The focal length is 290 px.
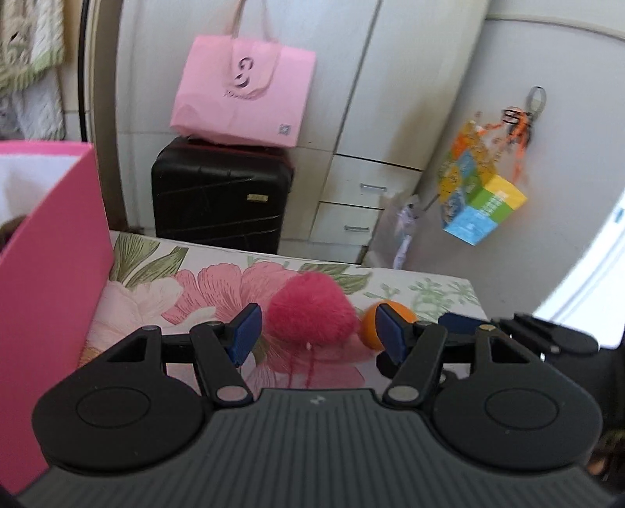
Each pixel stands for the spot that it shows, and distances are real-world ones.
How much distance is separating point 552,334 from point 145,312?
0.987 ft

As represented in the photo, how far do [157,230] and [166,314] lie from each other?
1.949 feet

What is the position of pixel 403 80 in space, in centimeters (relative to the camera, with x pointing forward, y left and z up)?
(74.9, -26.2, 48.0)

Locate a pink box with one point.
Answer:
[47, 274]

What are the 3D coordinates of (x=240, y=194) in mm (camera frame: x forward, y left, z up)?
(670, 178, 110)

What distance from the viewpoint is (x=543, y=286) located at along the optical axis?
45.9 centimetres

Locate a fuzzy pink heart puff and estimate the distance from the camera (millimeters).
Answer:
(313,313), 197 millimeters

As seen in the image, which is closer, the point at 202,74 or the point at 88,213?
the point at 88,213

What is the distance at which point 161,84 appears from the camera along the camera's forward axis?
2.113ft

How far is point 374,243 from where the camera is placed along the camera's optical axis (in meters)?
1.145

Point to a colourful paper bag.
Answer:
[481,203]

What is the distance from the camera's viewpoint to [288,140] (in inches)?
25.99

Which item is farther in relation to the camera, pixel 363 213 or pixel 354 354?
pixel 363 213

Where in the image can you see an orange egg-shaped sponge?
(367, 326)

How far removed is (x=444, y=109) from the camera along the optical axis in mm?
823

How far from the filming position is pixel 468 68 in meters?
0.753

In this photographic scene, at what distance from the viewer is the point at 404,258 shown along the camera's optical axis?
41.48 inches

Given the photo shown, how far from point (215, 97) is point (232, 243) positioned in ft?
1.230

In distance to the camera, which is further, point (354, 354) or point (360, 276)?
point (360, 276)

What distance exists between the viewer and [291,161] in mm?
886

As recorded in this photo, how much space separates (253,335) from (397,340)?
63mm
